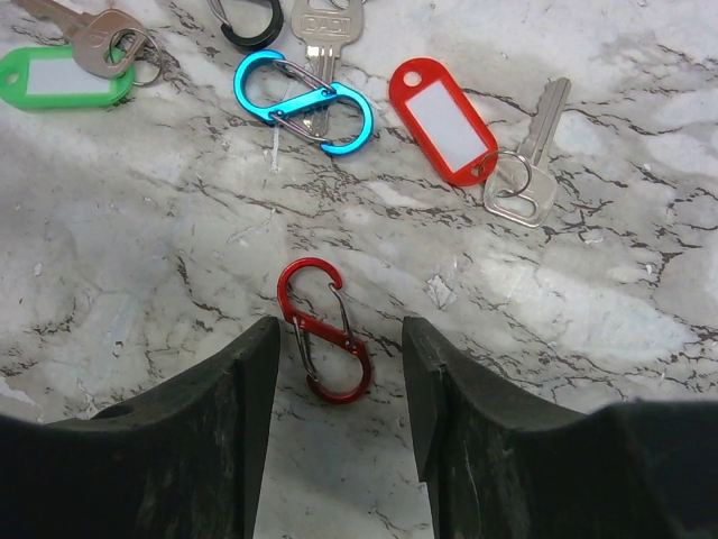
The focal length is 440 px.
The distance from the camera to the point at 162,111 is 15.5 centimetres.
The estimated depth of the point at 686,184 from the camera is 15.1 centimetres.
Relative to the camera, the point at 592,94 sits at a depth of 15.2 centimetres.
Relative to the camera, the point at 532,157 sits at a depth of 15.0 centimetres.
